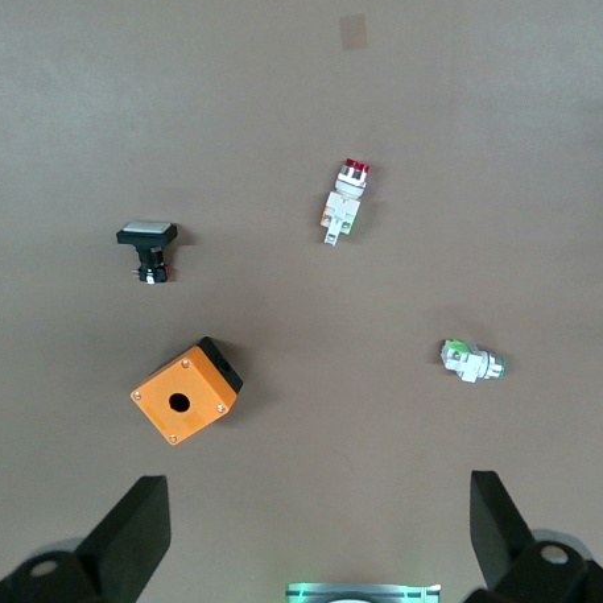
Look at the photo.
Taken left-right from the claw, the orange box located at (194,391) is located 15.2 cm to the left.
Only counting the approach direction, the orange box is forward of the fingertip plane by 34.4 cm.
